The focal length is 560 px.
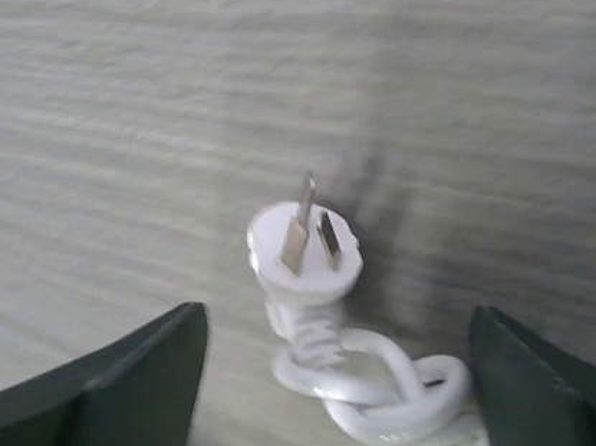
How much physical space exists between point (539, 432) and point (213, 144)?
14.2 cm

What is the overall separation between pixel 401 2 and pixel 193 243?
0.356ft

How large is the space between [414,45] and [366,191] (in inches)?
1.69

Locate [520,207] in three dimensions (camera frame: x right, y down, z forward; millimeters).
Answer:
(58, -4, 142)

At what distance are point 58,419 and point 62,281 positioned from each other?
189 millimetres

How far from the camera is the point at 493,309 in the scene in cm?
13.8

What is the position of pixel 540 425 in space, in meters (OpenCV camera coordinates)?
(0.042, 0.035, 0.091)

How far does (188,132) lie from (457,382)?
0.410 ft

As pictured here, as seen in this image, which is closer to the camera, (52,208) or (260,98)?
(260,98)

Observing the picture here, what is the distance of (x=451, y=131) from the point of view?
15.1cm

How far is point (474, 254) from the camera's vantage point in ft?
0.49

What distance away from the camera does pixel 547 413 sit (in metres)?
0.09

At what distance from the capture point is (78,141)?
237 millimetres

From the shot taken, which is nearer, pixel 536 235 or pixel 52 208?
pixel 536 235

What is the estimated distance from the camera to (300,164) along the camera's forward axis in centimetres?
17.9

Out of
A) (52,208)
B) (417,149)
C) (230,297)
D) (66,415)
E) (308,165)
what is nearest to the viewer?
(66,415)

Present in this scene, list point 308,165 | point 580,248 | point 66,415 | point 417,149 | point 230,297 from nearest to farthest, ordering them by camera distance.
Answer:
point 66,415, point 580,248, point 417,149, point 308,165, point 230,297

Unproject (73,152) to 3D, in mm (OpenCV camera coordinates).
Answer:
(-91, -28, 239)

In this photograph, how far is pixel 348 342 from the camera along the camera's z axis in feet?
0.53

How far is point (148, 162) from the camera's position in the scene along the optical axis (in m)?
0.22

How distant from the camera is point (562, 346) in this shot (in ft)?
0.46

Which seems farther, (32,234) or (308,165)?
(32,234)

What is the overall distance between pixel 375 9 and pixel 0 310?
0.758 feet
